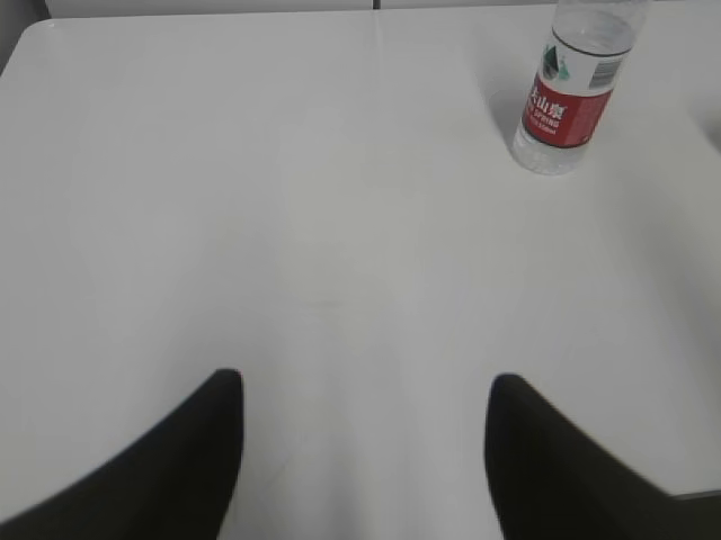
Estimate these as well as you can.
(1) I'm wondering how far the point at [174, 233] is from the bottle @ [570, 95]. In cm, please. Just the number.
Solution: 31.8
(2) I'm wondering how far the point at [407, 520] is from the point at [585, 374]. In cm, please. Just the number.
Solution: 14.8
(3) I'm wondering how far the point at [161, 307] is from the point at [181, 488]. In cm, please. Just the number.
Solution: 31.9
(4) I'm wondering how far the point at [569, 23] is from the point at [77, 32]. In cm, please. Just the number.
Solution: 51.2
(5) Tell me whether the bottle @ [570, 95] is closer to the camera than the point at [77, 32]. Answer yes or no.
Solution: yes
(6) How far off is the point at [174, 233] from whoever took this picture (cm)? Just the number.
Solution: 42.6
